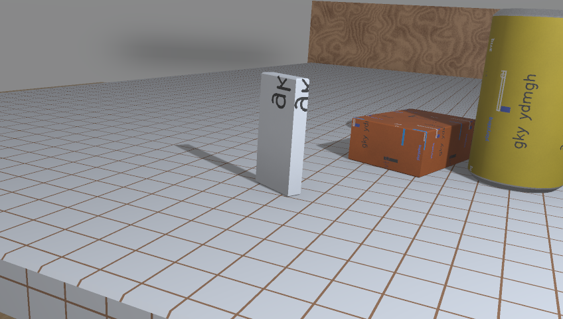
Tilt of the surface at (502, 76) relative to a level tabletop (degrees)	90
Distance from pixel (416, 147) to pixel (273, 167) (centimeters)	11.5
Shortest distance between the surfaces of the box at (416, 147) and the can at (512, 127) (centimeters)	1.5
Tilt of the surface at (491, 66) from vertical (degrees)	0
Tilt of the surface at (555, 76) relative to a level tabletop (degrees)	90
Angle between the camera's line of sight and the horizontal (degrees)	15
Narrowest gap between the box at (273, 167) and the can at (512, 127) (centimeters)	14.2
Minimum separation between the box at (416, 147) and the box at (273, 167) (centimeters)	9.4
